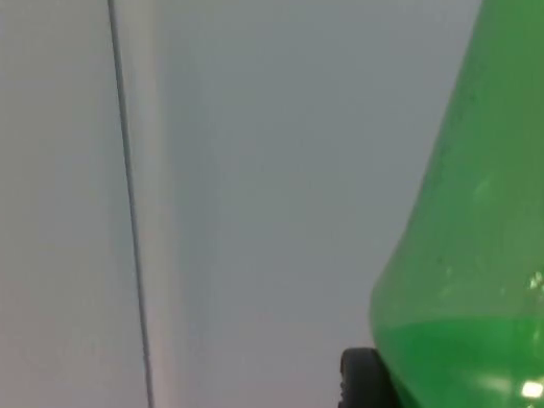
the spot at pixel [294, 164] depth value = 357 mm
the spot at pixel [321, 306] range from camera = 382 mm
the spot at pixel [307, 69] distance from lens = 352 mm
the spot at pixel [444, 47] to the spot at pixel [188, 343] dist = 213 mm
